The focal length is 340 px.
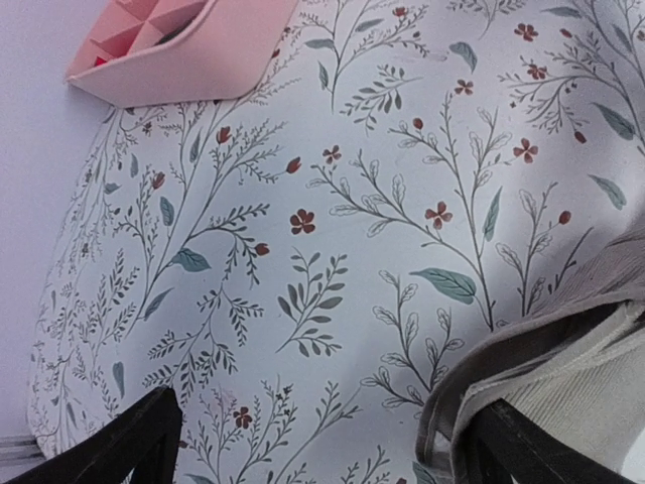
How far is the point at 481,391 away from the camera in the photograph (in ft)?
0.277

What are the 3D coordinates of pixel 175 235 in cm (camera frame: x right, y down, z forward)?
(-11.0, -0.1, 24.7)

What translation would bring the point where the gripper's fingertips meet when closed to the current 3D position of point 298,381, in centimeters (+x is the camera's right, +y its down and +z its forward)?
(-1.2, 3.0, 8.9)

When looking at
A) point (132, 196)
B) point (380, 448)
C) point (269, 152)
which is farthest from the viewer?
point (132, 196)

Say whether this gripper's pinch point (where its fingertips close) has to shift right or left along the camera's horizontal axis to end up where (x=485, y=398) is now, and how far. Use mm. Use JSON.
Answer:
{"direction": "right", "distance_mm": 46}

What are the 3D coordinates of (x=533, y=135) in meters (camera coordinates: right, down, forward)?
(0.119, -0.056, 0.160)

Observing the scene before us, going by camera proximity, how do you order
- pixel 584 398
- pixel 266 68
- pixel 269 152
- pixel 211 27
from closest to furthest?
pixel 584 398, pixel 211 27, pixel 269 152, pixel 266 68

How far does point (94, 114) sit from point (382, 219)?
1.235 ft

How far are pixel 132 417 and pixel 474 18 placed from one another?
0.913ft

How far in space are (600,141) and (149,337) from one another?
1.084 feet

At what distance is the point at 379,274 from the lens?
17.9cm

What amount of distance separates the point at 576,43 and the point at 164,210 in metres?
0.328

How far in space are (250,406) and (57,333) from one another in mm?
277

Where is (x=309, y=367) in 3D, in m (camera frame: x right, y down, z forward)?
(-0.005, 0.073, 0.182)

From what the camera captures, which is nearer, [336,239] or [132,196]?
[336,239]

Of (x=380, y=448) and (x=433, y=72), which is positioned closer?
(x=380, y=448)

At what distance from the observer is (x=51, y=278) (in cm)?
32.9

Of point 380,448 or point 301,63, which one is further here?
point 301,63

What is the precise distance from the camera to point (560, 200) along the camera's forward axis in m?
0.148

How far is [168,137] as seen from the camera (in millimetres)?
281

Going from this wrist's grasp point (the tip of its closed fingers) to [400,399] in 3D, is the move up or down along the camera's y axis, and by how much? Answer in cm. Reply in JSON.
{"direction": "down", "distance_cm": 3.1}

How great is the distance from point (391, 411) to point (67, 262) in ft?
1.201

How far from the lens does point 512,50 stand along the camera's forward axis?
174mm

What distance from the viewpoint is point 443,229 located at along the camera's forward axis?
0.561ft

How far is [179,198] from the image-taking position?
0.255 meters

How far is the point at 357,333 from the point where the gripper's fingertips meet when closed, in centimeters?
8.5

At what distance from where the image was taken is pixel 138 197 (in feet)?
0.919
